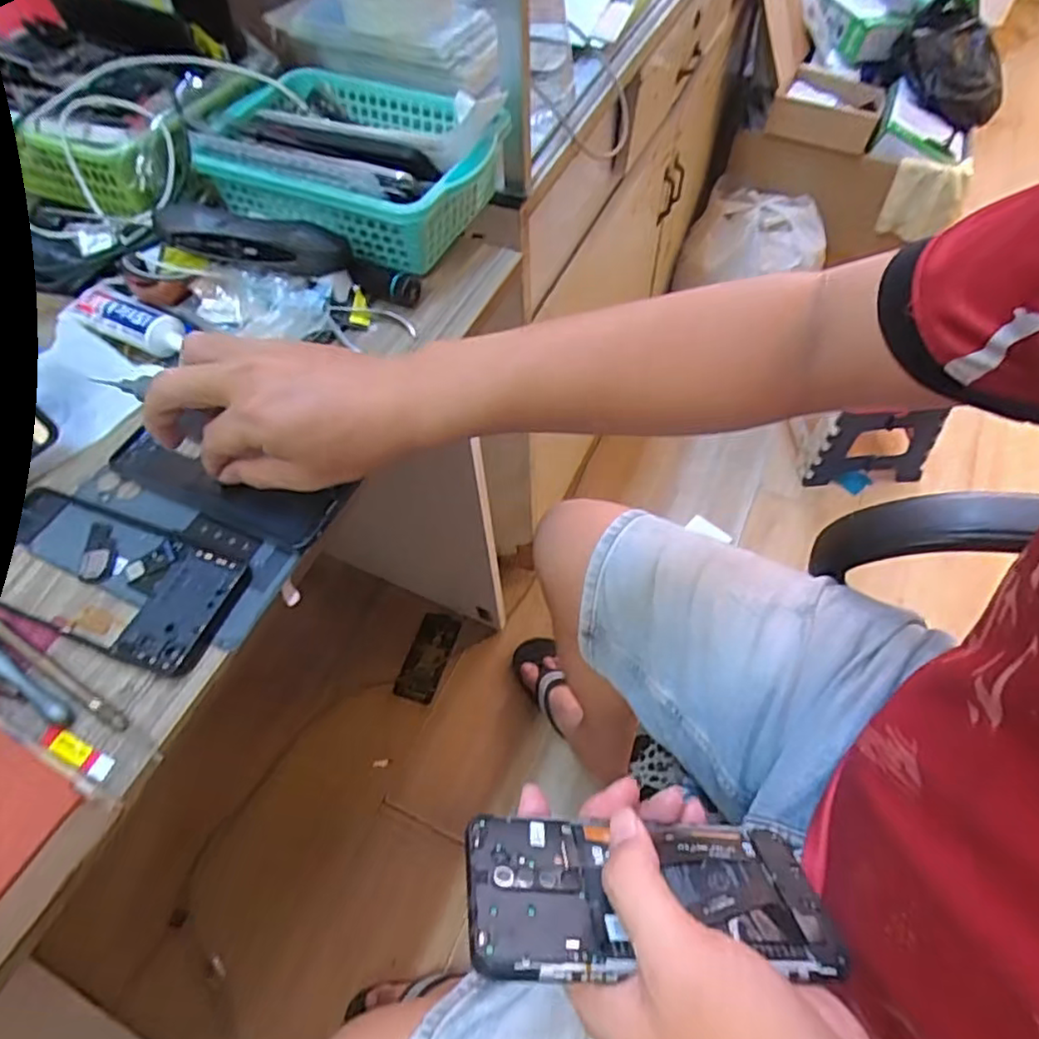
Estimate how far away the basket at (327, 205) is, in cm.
55.5
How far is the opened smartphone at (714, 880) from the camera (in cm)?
28.4
